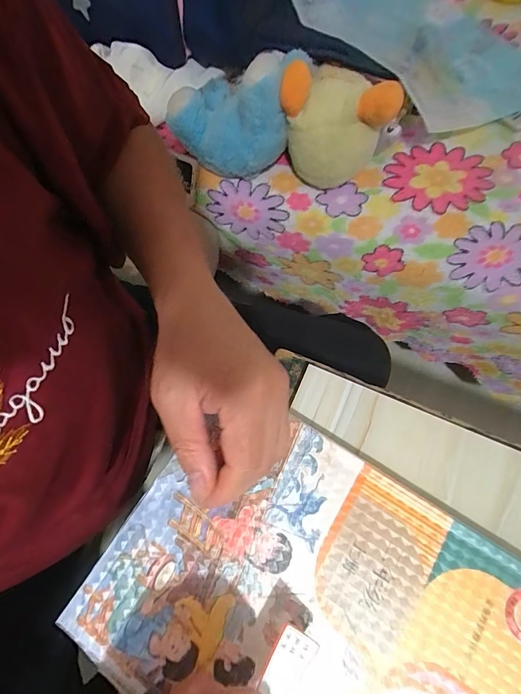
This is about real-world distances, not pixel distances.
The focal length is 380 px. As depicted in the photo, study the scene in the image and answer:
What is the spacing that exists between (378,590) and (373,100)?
1.561 feet

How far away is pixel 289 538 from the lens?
0.241 m

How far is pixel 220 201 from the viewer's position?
583 millimetres

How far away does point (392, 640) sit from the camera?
222mm

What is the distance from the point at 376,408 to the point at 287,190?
1.286ft

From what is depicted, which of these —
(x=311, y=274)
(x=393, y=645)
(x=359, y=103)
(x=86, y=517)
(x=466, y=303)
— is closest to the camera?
(x=393, y=645)

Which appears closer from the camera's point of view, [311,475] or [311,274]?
[311,475]

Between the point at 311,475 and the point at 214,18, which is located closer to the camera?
the point at 311,475

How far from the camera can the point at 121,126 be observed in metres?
0.264

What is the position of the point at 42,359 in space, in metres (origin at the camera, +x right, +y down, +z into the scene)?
(-0.113, 0.007, 0.194)

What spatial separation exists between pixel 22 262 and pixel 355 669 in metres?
0.288

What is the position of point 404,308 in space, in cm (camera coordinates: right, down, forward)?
(23.4, -6.2, 61.1)

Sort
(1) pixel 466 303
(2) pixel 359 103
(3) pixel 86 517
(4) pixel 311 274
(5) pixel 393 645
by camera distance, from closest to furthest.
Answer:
1. (5) pixel 393 645
2. (3) pixel 86 517
3. (2) pixel 359 103
4. (1) pixel 466 303
5. (4) pixel 311 274

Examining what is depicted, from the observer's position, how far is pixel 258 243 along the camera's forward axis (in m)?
0.621

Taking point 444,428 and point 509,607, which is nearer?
point 509,607

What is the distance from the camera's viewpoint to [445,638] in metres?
0.222

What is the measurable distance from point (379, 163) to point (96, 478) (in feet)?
1.816

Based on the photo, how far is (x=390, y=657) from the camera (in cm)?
21.9

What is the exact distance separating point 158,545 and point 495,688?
0.210 meters

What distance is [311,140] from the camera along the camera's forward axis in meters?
0.482

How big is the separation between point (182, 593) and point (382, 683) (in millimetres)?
126

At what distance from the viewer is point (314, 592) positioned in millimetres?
231

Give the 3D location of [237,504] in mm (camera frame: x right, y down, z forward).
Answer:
(-15, 104, 249)
